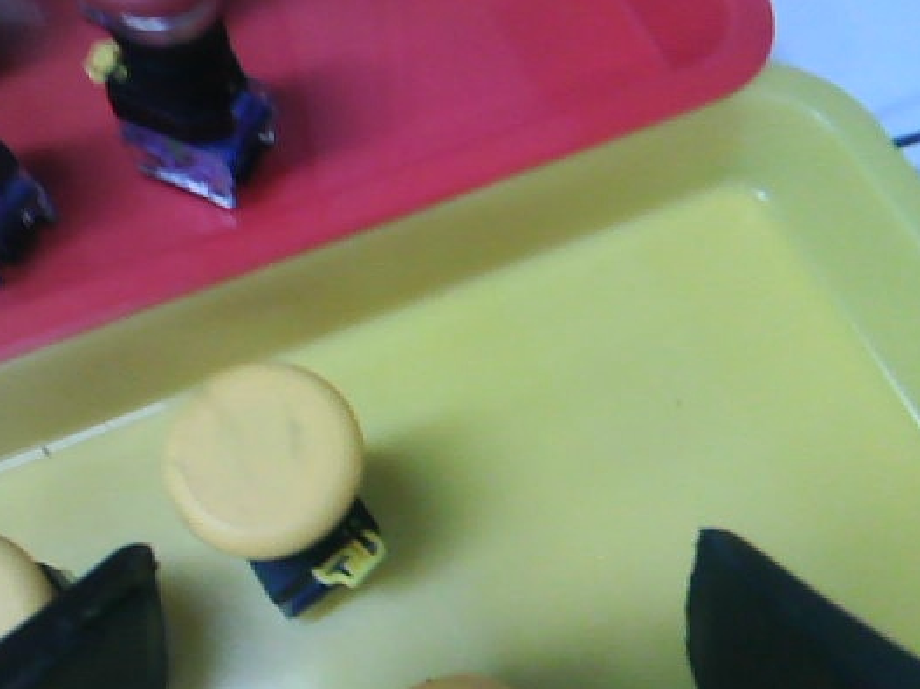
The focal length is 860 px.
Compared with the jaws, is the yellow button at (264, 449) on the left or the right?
Left
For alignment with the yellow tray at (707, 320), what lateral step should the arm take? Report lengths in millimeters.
82 mm right
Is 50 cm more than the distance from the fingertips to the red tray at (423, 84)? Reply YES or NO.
YES
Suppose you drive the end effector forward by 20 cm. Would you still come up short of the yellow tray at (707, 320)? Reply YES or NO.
NO
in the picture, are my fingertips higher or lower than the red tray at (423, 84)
Lower
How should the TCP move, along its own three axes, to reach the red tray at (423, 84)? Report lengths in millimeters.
4 mm left / 59 mm up / 208 mm forward
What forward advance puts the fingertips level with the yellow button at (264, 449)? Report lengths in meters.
0.049 m
